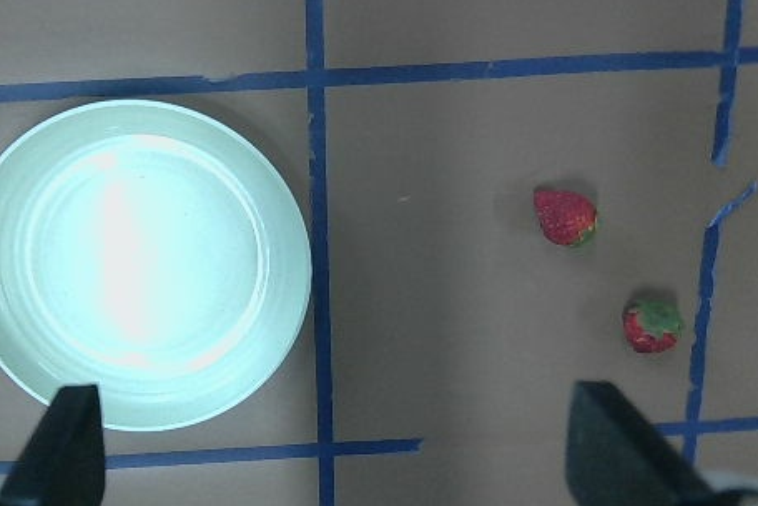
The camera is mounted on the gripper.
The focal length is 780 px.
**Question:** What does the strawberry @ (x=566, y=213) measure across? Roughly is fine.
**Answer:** Approximately 3 centimeters.

